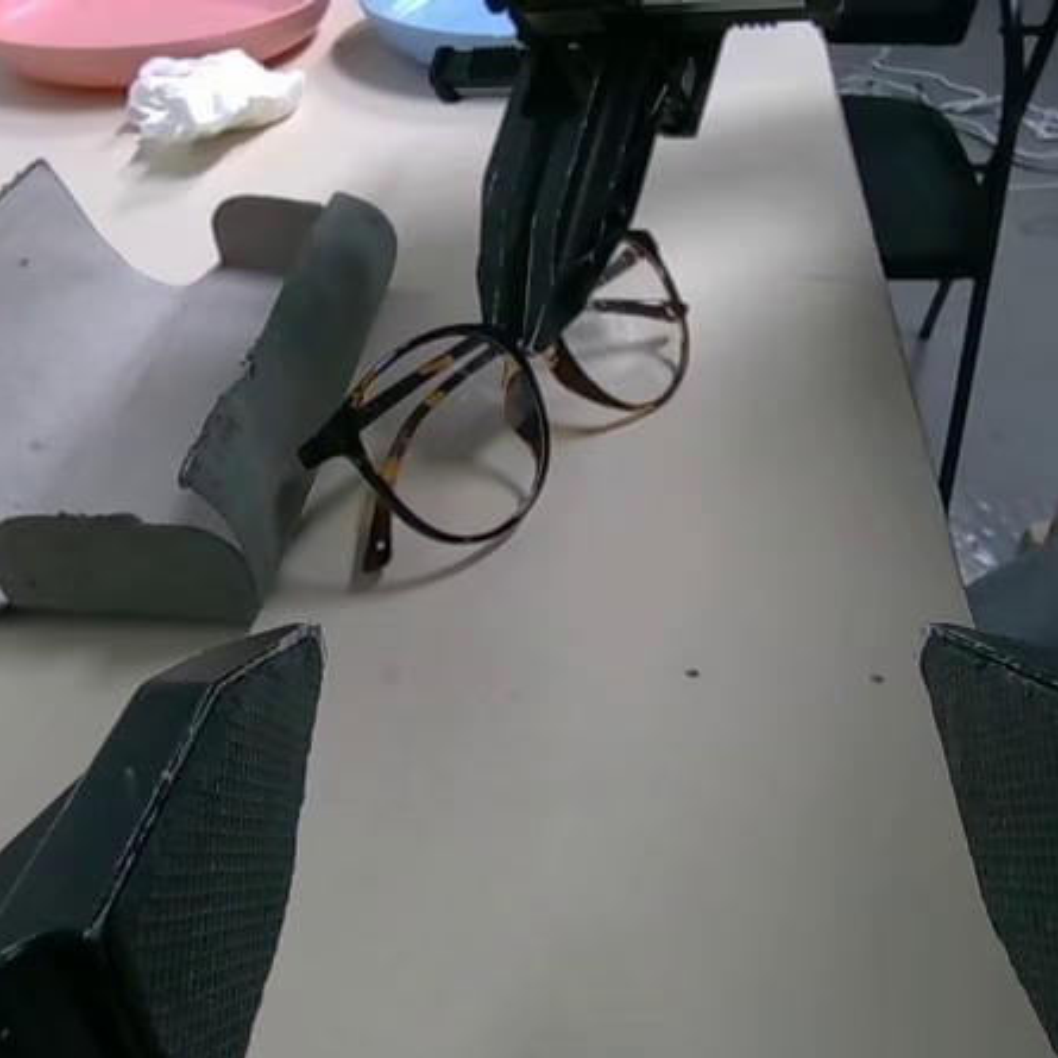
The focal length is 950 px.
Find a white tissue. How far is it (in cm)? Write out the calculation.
Pixel: (184, 101)
Edge pixels: (128, 103), (303, 86)
Size in pixels = sqrt((303 - 128)^2 + (103 - 86)^2) = 176 px
Physical size ≈ 7.4 cm
Distance from the camera = focal length * physical size / size in pixels = 950 * 7.4 / 176 = 39.9 cm
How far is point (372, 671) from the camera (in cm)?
19.4
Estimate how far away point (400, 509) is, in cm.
22.2
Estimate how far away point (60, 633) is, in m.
0.205
